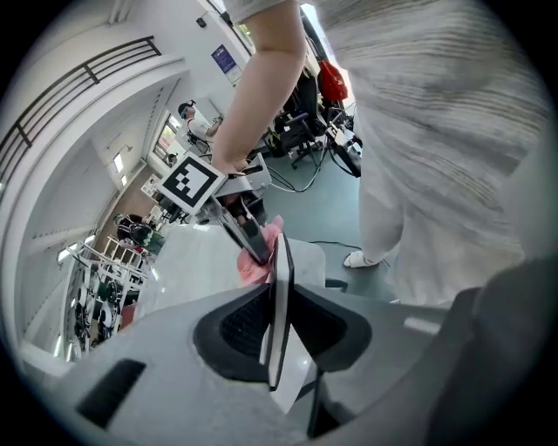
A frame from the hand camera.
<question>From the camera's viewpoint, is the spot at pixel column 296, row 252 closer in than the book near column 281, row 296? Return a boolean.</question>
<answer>False</answer>
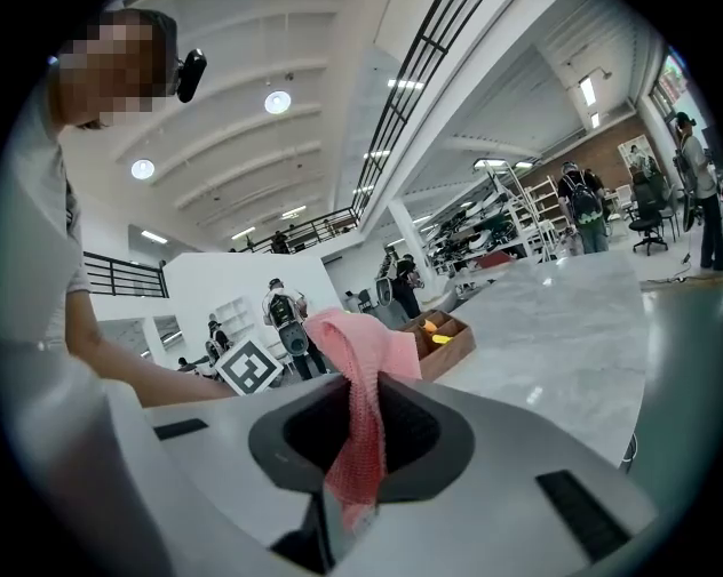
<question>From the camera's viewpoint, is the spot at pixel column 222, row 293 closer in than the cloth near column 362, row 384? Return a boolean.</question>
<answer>False</answer>
